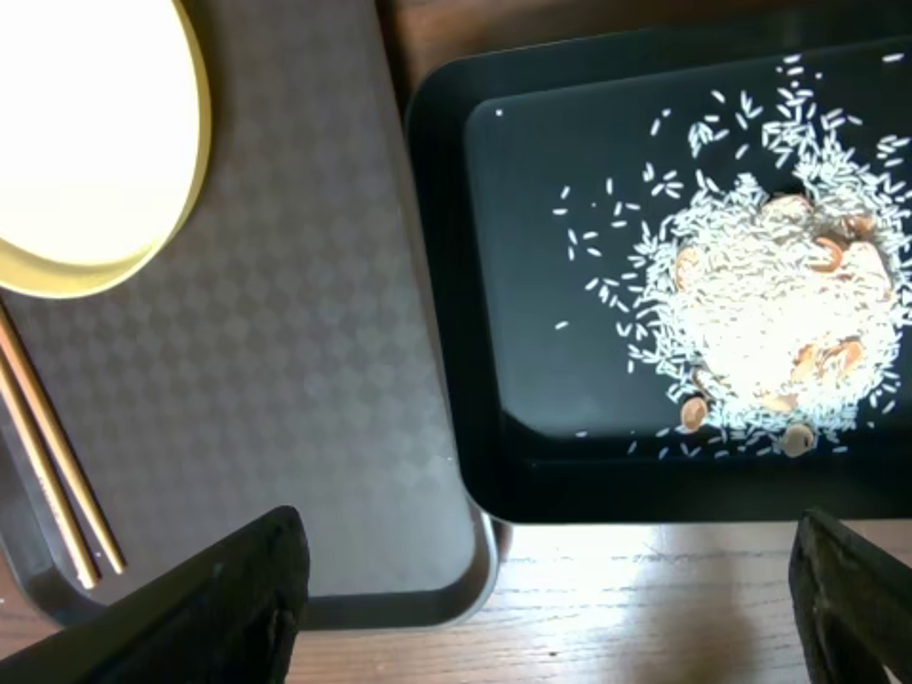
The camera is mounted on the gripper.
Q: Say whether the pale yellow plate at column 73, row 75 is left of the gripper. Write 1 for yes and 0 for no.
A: 1
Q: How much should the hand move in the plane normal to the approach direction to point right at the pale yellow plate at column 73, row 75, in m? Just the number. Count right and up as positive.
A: [-0.217, 0.065]
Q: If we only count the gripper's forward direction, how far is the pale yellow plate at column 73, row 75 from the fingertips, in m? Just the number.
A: 0.233
